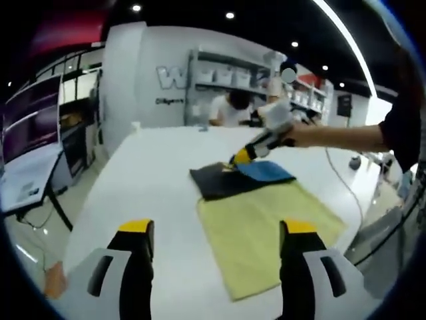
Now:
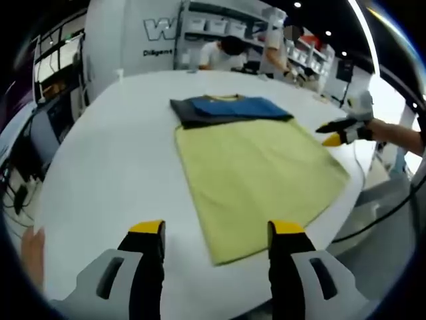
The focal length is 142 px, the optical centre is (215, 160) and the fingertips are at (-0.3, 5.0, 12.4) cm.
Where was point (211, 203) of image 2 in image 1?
[230, 262]
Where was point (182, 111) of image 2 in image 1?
[201, 182]
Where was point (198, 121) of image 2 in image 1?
[217, 194]
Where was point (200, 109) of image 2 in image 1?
[216, 180]
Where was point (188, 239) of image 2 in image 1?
[211, 285]
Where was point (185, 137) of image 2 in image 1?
[206, 209]
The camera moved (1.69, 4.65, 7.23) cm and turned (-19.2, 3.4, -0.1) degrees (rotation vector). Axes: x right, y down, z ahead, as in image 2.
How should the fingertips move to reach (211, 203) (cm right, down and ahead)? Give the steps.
In image 1: (230, 262)
Lens distortion: too large to triangulate
Depth: about 16.8 cm
Right of the camera: about -0.6 cm
Down from the camera: about 5.3 cm
Offset = (right, down, depth) - fingertips = (-0.6, 5.3, 16.8) - (-0.3, 5.0, 12.4) = (-0.3, 0.3, 4.4) cm
Is that point where the fingertips would close? no
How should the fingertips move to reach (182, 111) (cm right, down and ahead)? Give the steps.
In image 1: (201, 182)
Lens distortion: too large to triangulate
Depth: about 31.2 cm
Right of the camera: about -7.9 cm
Down from the camera: about -11.5 cm
Offset = (right, down, depth) - fingertips = (-7.9, -11.5, 31.2) - (-0.3, 5.0, 12.4) = (-7.6, -16.5, 18.8) cm
Is that point where the fingertips would close? no
